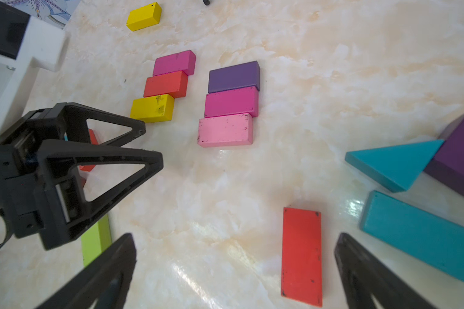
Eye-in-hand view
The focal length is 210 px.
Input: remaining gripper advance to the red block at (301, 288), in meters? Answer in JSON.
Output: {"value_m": 0.026}
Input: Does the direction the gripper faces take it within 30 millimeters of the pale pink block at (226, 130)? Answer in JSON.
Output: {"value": true}
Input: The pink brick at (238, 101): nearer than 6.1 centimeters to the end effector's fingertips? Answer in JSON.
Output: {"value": false}
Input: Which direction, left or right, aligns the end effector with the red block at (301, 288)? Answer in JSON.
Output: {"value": "right"}
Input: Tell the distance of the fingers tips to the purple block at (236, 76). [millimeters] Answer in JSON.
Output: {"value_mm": 177}
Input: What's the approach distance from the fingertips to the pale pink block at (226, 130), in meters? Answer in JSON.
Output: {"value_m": 0.133}
